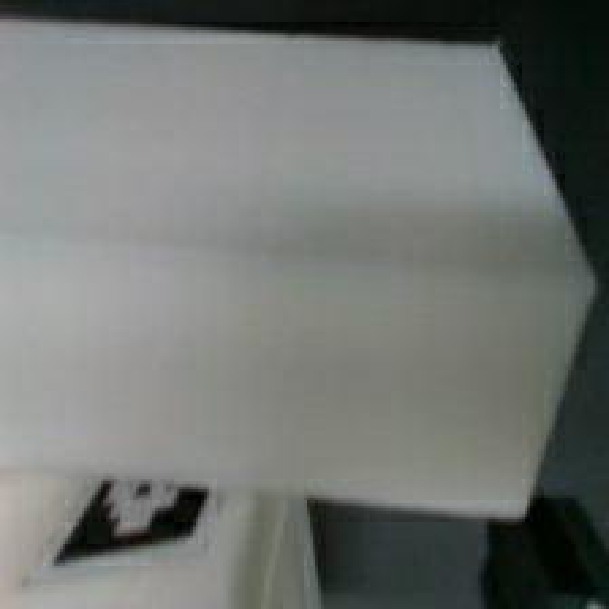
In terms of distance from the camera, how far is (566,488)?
3.78 inches

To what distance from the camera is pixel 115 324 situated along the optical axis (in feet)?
0.13

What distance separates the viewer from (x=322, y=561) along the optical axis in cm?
10.9

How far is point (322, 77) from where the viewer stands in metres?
0.05

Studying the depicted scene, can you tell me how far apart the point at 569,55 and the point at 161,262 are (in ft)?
0.22

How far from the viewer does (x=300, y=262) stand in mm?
38

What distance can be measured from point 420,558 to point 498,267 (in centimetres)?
8.0

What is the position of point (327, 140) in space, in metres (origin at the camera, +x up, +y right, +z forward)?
(0.010, 0.002, 0.047)

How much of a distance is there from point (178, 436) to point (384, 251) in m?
0.02

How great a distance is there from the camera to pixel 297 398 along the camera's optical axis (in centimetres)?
4.2

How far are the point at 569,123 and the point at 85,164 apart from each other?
73mm

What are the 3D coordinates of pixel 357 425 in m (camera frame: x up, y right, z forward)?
(-0.007, 0.005, 0.042)

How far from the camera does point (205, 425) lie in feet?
0.14

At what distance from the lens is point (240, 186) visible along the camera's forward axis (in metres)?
0.04

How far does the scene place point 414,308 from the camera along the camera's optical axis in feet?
0.12

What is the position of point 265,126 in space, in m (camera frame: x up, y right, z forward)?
(0.011, -0.005, 0.048)

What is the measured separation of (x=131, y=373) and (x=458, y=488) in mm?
33

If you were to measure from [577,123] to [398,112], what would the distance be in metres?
0.04
